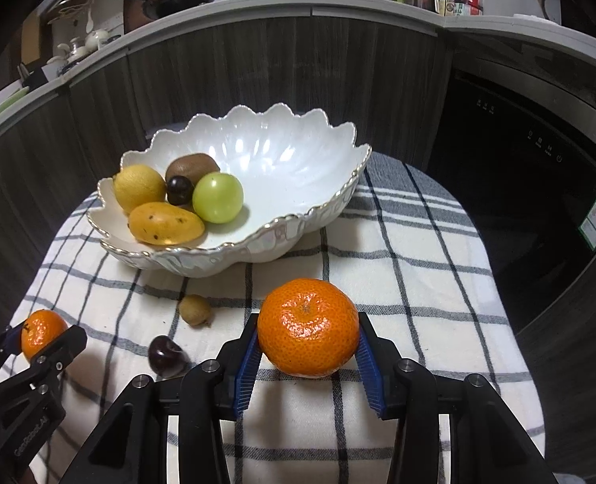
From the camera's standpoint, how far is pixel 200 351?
0.499 ft

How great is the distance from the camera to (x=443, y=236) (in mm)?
226

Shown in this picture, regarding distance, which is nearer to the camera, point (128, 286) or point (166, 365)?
point (166, 365)

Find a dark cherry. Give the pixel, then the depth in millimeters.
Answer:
(165, 356), 128 millimeters

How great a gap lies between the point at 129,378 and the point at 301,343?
0.149 meters

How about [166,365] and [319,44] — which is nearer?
[166,365]

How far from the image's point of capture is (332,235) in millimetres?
228

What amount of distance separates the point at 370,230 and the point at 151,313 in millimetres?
213

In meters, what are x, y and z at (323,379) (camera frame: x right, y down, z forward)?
(0.016, 0.087, 0.138)

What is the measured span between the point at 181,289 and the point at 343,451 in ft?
0.566

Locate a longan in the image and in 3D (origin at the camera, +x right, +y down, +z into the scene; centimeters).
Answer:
(194, 309), at (-7.3, 4.7, 15.7)

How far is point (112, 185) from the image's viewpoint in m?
0.212

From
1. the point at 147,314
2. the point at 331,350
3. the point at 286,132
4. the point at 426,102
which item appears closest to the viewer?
the point at 331,350

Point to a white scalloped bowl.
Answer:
(287, 155)

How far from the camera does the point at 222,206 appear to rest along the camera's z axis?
0.683 ft

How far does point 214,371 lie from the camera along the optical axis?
0.070 meters

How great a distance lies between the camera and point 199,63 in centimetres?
54.9

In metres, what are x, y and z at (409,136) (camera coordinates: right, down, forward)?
(0.357, -0.347, 0.687)

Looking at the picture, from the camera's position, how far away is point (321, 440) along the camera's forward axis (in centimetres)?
10.9

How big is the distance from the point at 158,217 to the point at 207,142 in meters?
0.181
